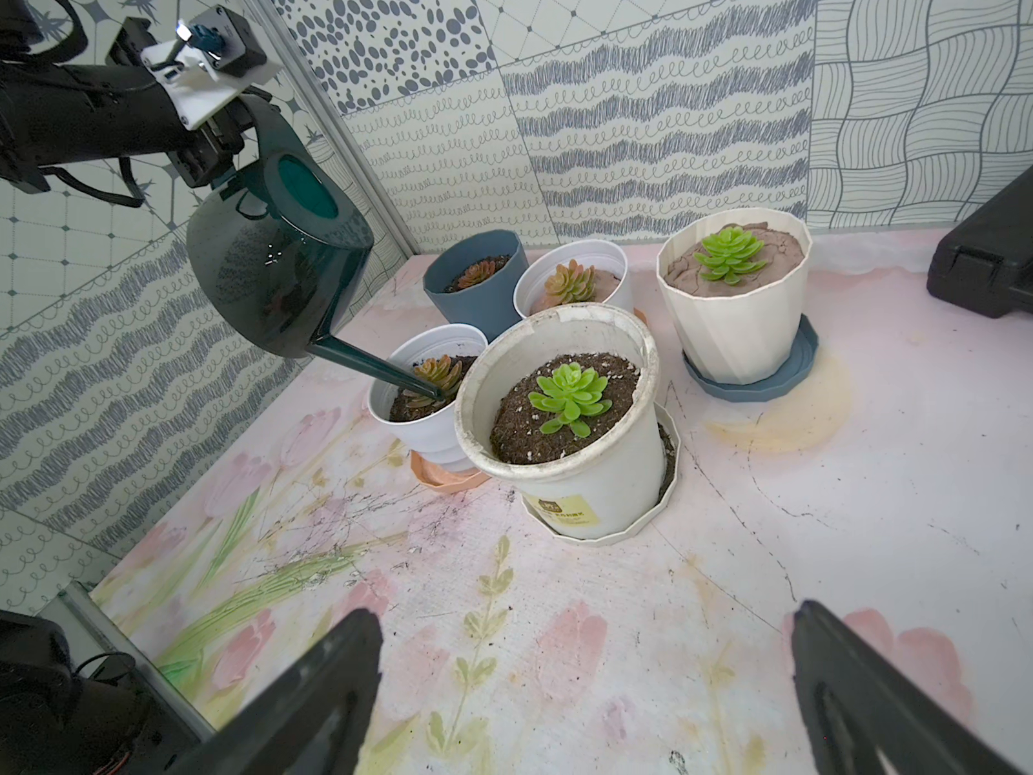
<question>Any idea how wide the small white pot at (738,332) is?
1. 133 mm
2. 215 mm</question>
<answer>1.</answer>
